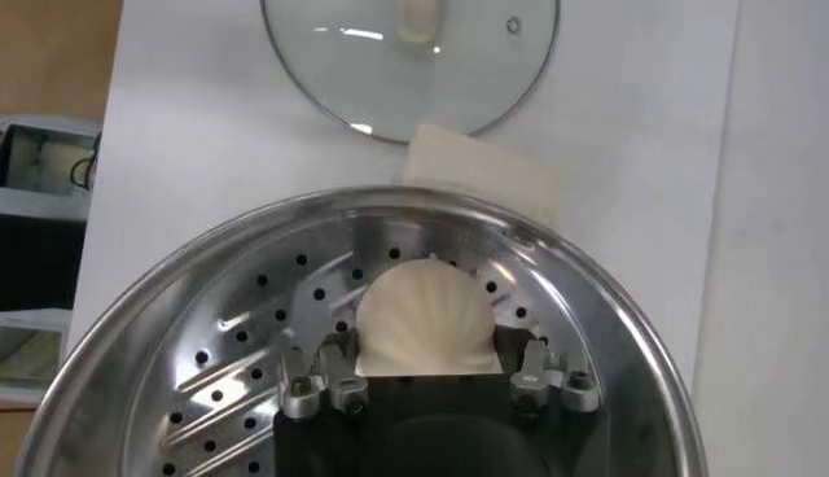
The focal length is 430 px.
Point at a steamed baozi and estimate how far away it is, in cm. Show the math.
Location: (426, 318)
Edges: (355, 318), (493, 314)
Size in the image = sqrt((493 - 355)^2 + (318 - 314)^2) = 138 px
True size: about 7.8 cm
Distance from the camera = focal length * true size / size in the image = 430 * 7.8 / 138 = 24.3 cm
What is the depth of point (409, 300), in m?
0.237
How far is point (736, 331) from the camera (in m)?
0.439
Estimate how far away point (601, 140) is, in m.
0.431
